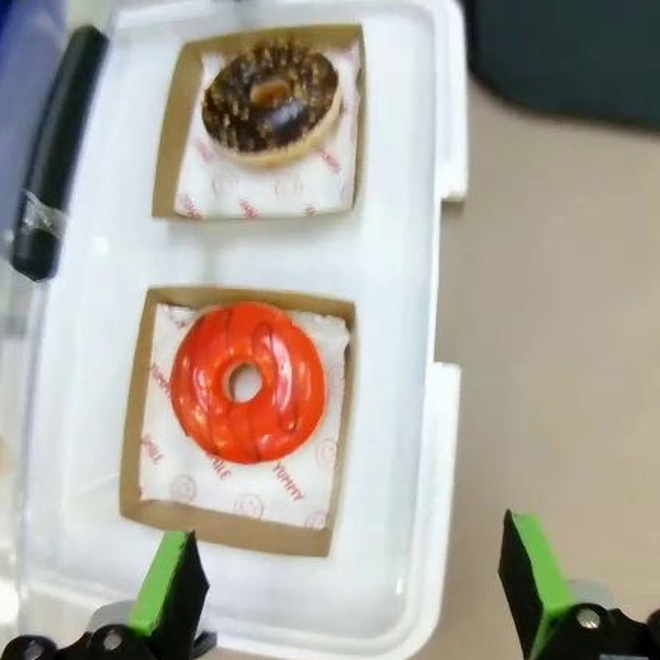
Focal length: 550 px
Operator: Determine whether the donut at (256,430) is wider than 5 inches.
[A] No
[B] Yes
Robot: A
Operator: Determine whether the cardboard box at (215,527) is wider than 8 inches.
[A] Yes
[B] No
Robot: B
